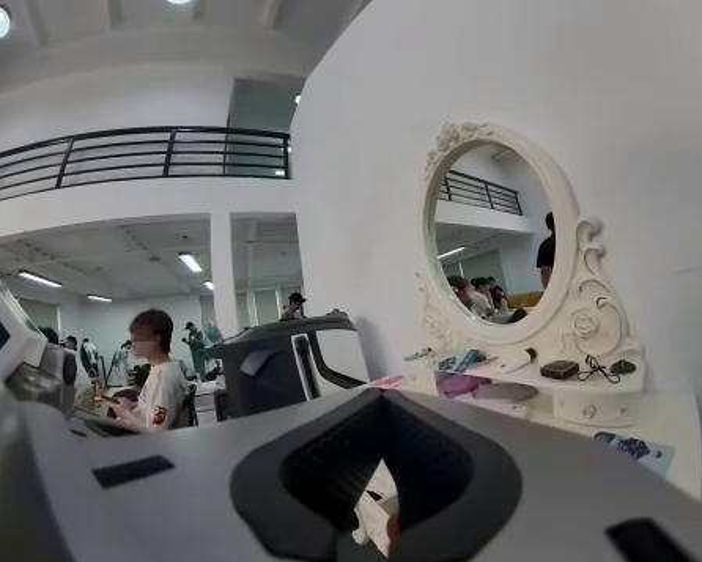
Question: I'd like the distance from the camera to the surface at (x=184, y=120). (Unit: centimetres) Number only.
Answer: 268.7

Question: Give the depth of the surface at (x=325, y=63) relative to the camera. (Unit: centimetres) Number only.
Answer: 169.5

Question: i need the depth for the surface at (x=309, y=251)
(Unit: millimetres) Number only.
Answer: 2269

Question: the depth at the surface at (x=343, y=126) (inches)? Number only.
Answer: 55.2

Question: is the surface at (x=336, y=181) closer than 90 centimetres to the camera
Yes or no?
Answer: No.

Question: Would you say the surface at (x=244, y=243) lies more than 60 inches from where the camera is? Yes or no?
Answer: Yes.

